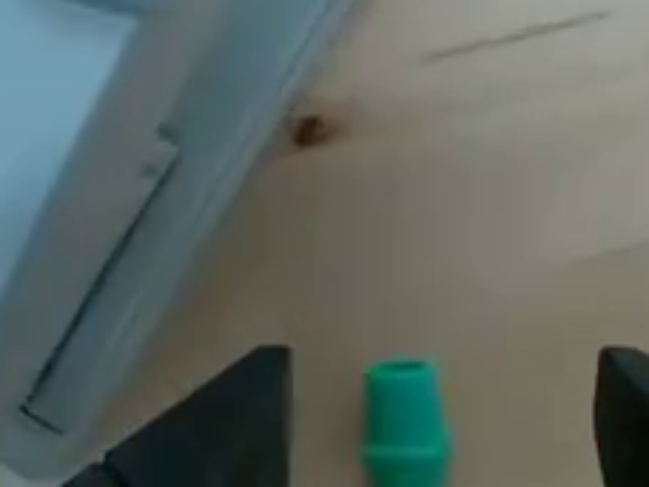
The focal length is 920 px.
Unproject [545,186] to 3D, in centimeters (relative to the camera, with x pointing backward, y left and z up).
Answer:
(-12.5, -3.0, 0.8)

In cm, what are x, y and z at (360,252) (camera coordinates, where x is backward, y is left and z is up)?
(-12.8, -0.5, -0.1)

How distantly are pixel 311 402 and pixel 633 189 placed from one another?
53 millimetres

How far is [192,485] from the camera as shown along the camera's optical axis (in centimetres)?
7.2

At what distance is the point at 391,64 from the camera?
0.414 feet

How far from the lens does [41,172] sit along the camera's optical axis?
10.0cm

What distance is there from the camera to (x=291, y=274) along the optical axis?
0.129 meters

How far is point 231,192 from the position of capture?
0.412 feet

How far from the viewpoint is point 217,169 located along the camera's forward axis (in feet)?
0.407

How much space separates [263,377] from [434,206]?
0.139ft

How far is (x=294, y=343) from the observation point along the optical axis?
130 millimetres

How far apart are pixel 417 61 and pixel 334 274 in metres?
0.031

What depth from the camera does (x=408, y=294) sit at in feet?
0.418

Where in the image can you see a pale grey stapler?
(115, 84)

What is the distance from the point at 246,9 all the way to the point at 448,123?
0.102 feet
